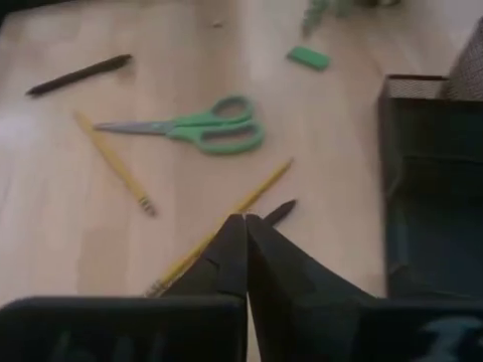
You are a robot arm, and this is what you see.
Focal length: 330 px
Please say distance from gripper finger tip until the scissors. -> Roughly 25.0 centimeters.
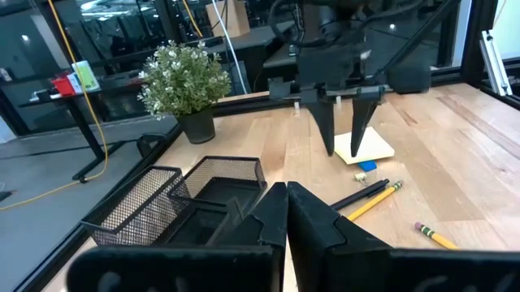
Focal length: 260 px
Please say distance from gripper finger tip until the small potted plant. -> Roughly 44.9 centimeters.
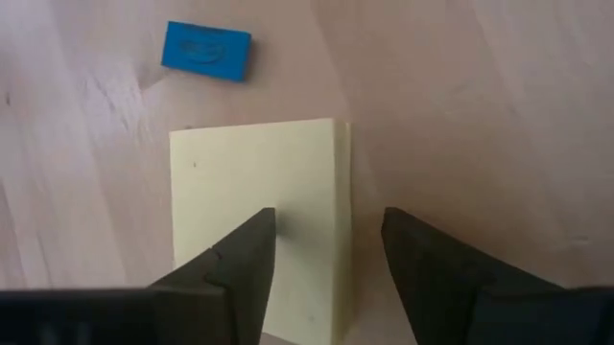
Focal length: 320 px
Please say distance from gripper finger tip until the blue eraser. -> Roughly 8.6 centimeters.
